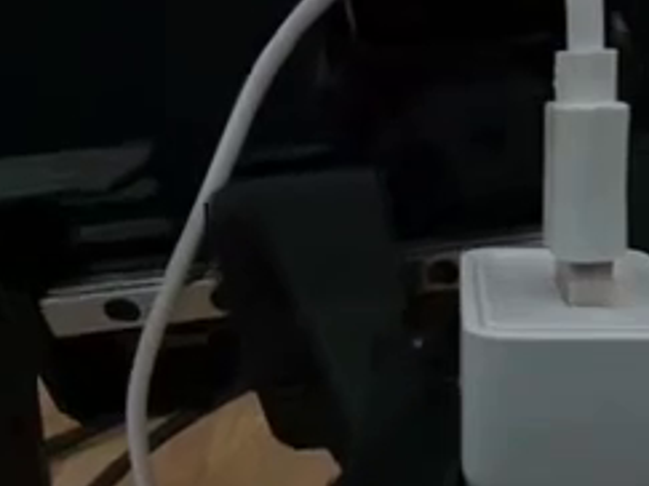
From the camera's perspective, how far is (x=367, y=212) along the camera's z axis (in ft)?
0.50

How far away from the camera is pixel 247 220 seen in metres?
0.15

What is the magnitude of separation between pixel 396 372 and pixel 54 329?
0.259ft

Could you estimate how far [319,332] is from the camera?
146 mm

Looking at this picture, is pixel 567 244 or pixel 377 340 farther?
pixel 377 340

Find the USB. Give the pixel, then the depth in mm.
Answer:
(586, 177), 80 mm

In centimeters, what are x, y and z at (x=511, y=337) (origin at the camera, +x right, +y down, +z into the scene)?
(1.6, 0.8, 7.3)

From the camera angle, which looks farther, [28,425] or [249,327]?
[28,425]

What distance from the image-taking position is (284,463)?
403 millimetres

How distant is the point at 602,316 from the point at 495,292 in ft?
0.04

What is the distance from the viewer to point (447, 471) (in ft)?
0.25

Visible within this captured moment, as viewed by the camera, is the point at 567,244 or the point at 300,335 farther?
the point at 300,335

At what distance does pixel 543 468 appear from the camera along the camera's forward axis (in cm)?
7.4

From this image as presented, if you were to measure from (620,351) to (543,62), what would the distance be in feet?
0.34

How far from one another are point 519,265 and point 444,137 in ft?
0.27

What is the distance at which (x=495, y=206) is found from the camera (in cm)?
17.5

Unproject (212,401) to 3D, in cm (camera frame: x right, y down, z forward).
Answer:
(-2.4, 3.5, 19.5)

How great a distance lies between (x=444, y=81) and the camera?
0.554 ft

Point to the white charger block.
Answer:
(586, 484)
